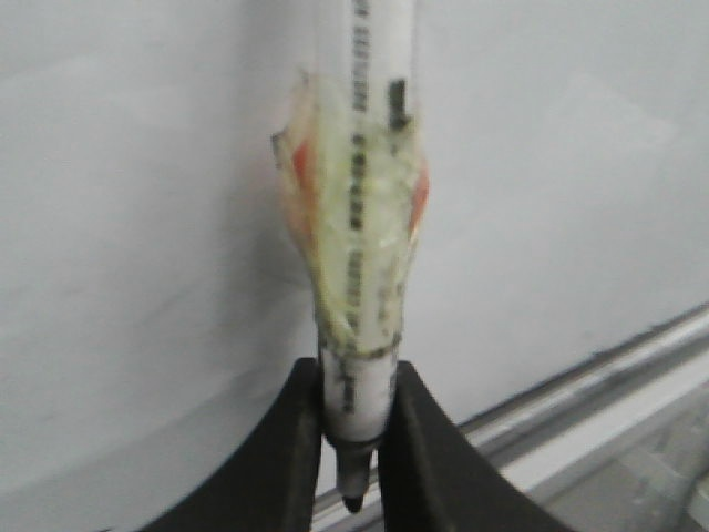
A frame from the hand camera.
distance from camera to the pen at pixel (360,200)? 3.1 inches
Which sits in front relative to the camera, the point at (236,214) or the point at (478,143)? the point at (236,214)
Compare the point at (593,282) with the point at (111,288): which one is closer to the camera? the point at (111,288)
How far from the camera would you say the point at (355,295) is? 3.4 inches
Depth estimate for the point at (624,108), please. 6.0 inches
From this vantage point, how far off is the point at (653,43)? 5.8 inches
Length of the straight line joining the pen at pixel (360,200) and the point at (478,143)? 2.5 inches
